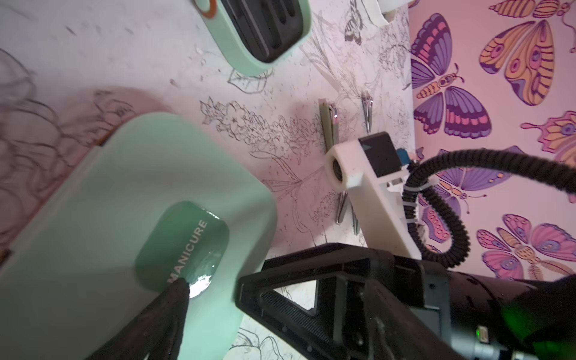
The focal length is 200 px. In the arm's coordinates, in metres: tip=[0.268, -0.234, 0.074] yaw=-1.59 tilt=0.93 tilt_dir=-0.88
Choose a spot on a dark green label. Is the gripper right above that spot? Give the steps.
Dark green label: at (184, 243)
Going straight down, the gripper lands at: (232, 270)
Offset right in the picture ≈ -0.028 m
Offset up in the picture ≈ 0.019 m
Picture right, in the arm's axes = (cos(yaw), sin(yaw)) = (cos(-1.59), sin(-1.59)) = (-0.019, -1.000)
Picture up, in the arm's axes = (-sin(yaw), cos(yaw)) = (1.000, -0.019)
Move = offset right × picture right + offset up × picture up = -0.028 × (-0.019, -1.000) + 0.019 × (1.000, -0.019) = (0.020, 0.028) m
New position = tip + move = (0.268, -0.234) + (0.020, 0.028) = (0.288, -0.206) m
Length of the move = √(0.020² + 0.028²) = 0.034 m
Lined up (within 0.02 m)? 0.034 ≥ 0.02, so no
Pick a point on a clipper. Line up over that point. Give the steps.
Clipper: at (328, 124)
Going straight down, the gripper lands at: (232, 270)
Offset right in the picture ≈ 0.129 m
Offset up in the picture ≈ 0.116 m
Picture right, in the arm's axes = (cos(yaw), sin(yaw)) = (cos(-1.59), sin(-1.59)) = (-0.019, -1.000)
Picture up, in the arm's axes = (-sin(yaw), cos(yaw)) = (1.000, -0.019)
Move = offset right × picture right + offset up × picture up = 0.129 × (-0.019, -1.000) + 0.116 × (1.000, -0.019) = (0.114, -0.131) m
New position = tip + move = (0.268, -0.234) + (0.114, -0.131) = (0.382, -0.365) m
Length of the move = √(0.114² + (-0.131)²) = 0.174 m
Lined up before the move (within 0.02 m)? 0.174 ≥ 0.02, so no
